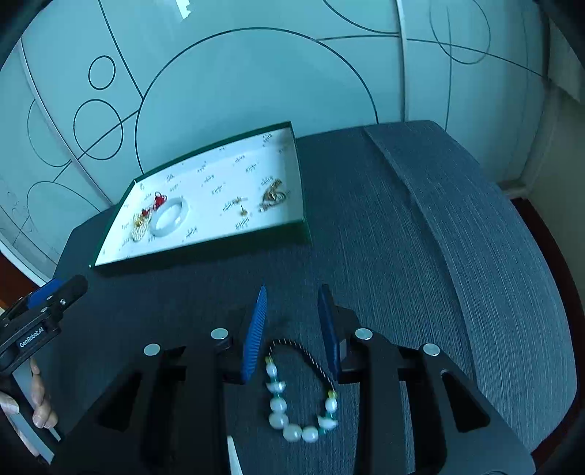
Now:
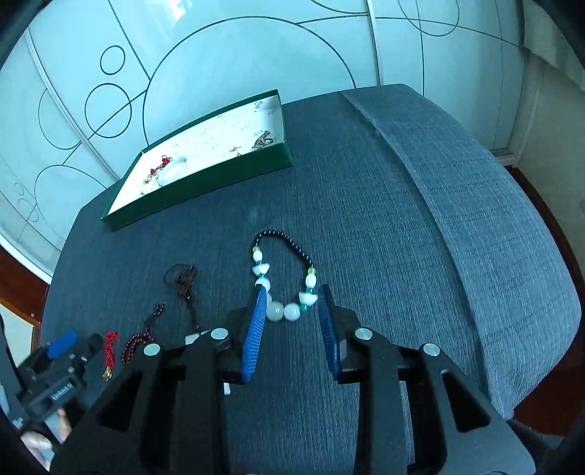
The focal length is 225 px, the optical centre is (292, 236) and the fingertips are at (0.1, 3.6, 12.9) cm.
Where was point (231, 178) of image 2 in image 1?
[237, 251]
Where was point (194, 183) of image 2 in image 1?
[195, 250]
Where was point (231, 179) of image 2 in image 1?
[238, 252]
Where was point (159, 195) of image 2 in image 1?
[154, 258]
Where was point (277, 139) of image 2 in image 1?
[291, 196]
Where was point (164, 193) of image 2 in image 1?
[160, 257]
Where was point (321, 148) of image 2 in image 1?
[347, 218]
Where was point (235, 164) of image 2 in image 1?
[244, 239]
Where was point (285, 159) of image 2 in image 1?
[304, 238]
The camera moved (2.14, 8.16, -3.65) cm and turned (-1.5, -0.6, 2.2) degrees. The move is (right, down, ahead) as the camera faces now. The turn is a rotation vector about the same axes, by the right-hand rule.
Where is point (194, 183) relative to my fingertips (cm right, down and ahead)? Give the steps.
In image 1: (195, 250)
Lens distortion: too large to triangulate
Depth ≈ 25.7 cm
Right of the camera ≈ -12.2 cm
Down from the camera ≈ -6.5 cm
From the fingertips = (right, down, depth) − fingertips = (-12.2, -6.5, 25.7) − (0.1, 3.6, 12.9) = (-12.3, -10.1, 12.8) cm
Is that point where the fingertips would close? no
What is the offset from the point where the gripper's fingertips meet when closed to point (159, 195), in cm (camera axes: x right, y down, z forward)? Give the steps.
In image 1: (154, 258)
Lens distortion: too large to triangulate
Depth ≈ 26.3 cm
Right of the camera ≈ -17.9 cm
Down from the camera ≈ -5.5 cm
From the fingertips = (right, down, depth) − fingertips = (-17.9, -5.5, 26.3) − (0.1, 3.6, 12.9) = (-18.0, -9.1, 13.4) cm
Is that point where the fingertips would close? no
